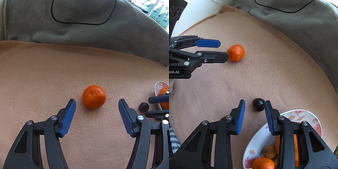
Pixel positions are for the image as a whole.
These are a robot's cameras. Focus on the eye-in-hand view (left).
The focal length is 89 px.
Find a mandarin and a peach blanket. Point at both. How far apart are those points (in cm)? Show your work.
Mandarin: at (94, 96), depth ≈ 13.8 cm
Peach blanket: at (41, 82), depth ≈ 15.0 cm
Offset across the image ≈ 10.8 cm
Depth offset = 15.0 − 13.8 = 1.2 cm
Distance = √(offset across the image² + depth offset²) = √(10.8² + 1.2²) = 10.9 cm
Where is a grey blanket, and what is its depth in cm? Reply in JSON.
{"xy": [84, 29], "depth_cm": 21.3}
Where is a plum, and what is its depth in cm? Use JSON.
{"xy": [143, 107], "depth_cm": 16.9}
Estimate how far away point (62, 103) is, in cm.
14.1
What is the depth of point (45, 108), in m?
0.122
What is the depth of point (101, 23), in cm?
18.8
